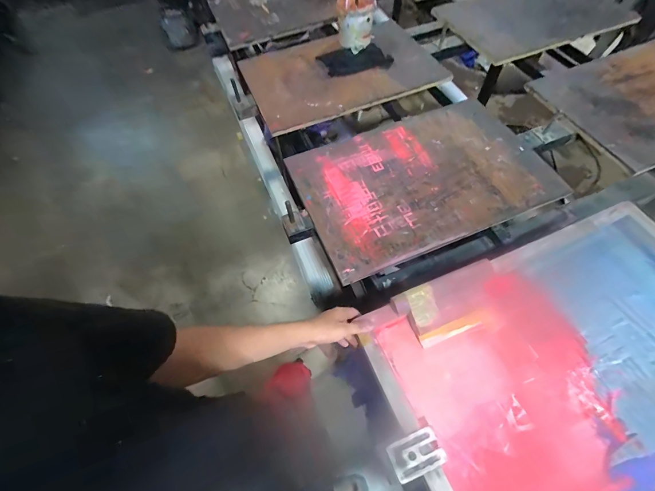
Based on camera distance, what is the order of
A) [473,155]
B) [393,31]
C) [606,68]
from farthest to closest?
1. [393,31]
2. [606,68]
3. [473,155]

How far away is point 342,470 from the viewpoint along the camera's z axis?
131.2 centimetres

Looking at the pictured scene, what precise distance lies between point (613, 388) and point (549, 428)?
141 mm

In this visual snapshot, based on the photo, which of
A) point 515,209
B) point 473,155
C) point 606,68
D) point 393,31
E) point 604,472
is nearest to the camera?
point 604,472

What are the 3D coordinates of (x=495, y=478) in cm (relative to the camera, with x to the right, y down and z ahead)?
(26.1, 36.2, 50.3)

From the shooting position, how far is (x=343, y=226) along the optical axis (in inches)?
29.68

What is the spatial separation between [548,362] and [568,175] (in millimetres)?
1922

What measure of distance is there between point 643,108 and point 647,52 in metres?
0.278

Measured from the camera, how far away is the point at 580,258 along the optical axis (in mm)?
645

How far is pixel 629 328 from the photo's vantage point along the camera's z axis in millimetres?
600

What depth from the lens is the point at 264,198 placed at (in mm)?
2029

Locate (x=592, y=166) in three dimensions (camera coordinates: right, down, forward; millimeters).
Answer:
(1559, -463, 1905)

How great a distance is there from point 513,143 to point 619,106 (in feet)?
1.210

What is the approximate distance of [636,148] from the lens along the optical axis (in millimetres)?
914

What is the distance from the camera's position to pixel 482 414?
545 mm

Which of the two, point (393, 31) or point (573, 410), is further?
point (393, 31)

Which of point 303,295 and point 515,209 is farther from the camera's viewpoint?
point 303,295

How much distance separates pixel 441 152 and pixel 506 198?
0.214 meters

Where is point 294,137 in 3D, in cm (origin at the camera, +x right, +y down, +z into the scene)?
(-19.6, -64.7, 193.0)

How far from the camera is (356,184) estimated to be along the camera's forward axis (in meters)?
0.818

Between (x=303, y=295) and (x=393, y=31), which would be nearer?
(x=393, y=31)

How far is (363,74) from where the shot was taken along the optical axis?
110.9cm

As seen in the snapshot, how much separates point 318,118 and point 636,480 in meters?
1.027
